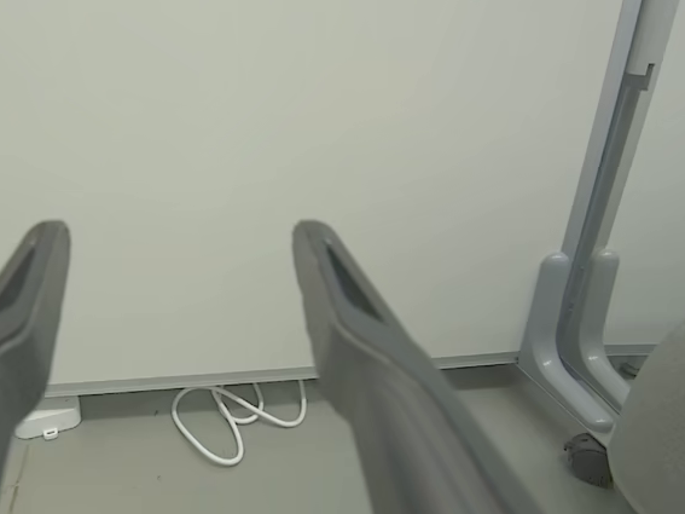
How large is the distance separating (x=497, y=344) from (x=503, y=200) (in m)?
0.23

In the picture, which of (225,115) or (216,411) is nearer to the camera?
(225,115)

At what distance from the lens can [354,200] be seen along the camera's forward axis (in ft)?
2.51

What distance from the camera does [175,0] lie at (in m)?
0.58

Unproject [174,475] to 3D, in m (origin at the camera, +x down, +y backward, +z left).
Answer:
(0.281, -0.753, 0.212)

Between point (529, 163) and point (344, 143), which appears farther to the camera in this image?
point (529, 163)

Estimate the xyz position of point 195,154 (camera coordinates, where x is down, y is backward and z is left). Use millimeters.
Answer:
(-120, -667, 169)

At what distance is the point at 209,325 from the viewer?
0.78 m

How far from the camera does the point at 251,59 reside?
2.100ft

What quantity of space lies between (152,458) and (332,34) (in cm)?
57.9

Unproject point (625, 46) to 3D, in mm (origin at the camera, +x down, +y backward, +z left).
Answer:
(-262, -794, -343)

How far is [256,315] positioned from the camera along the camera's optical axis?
0.80m

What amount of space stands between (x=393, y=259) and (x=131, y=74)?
418 mm

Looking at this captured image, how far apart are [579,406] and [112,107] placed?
2.368 feet

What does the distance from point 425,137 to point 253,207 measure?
0.23 meters

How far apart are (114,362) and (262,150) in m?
0.35

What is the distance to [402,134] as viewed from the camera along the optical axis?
0.74 m

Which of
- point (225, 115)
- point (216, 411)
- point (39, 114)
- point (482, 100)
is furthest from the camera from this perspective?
point (216, 411)

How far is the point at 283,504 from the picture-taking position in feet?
2.45

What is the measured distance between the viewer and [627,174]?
88.3 cm

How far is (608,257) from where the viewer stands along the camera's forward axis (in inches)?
36.73

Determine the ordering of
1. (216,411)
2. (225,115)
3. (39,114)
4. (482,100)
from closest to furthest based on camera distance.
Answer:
(39,114), (225,115), (482,100), (216,411)

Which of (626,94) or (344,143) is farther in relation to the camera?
(626,94)
